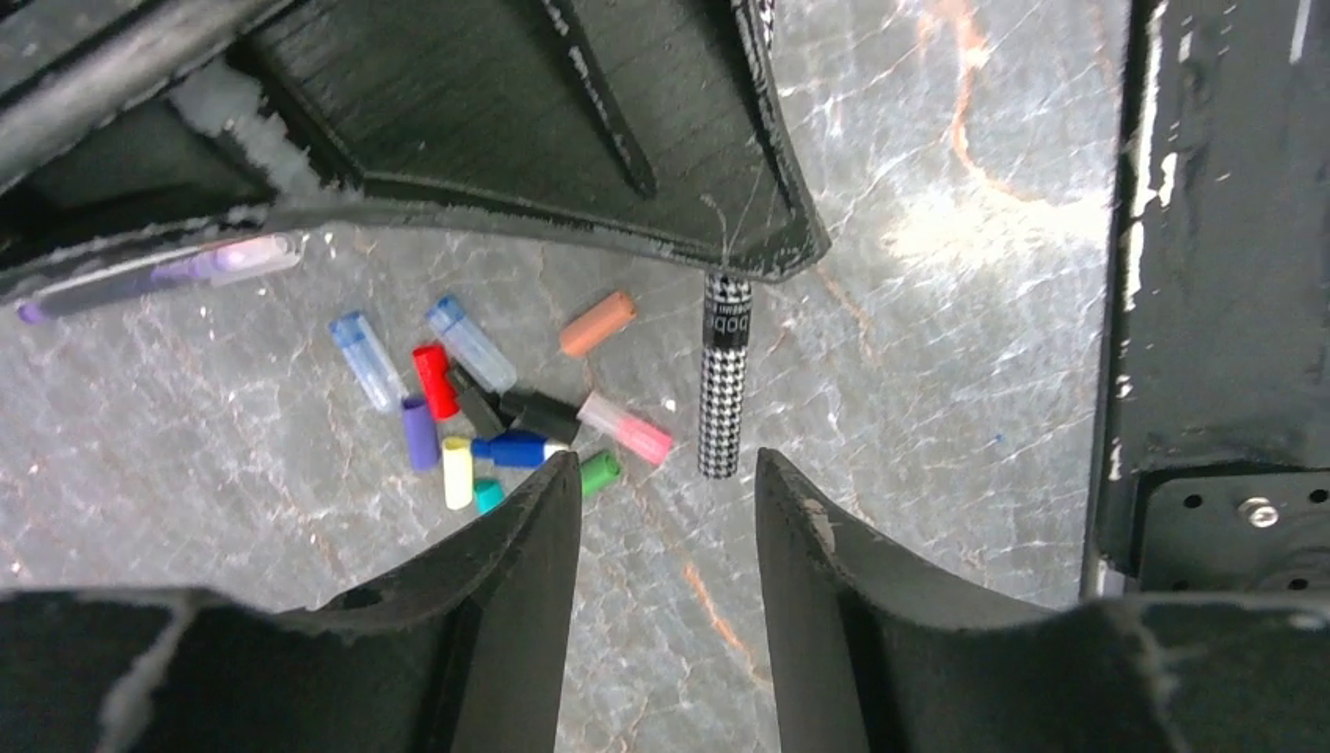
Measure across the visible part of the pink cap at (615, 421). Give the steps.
Physical size ≈ 3.9 cm
Edge pixels: (584, 402), (667, 453)
Size in the image = √((667 - 584)² + (453 - 402)²) = 97 px
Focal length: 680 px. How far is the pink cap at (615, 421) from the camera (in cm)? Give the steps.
Distance = focal length × physical size / size in the image = 680 × 3.9 / 97 = 27.3 cm
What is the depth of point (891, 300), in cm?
24.6
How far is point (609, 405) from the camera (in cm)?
27.3
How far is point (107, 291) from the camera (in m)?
0.290
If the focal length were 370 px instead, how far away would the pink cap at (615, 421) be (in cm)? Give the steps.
Distance = focal length × physical size / size in the image = 370 × 3.9 / 97 = 14.9 cm
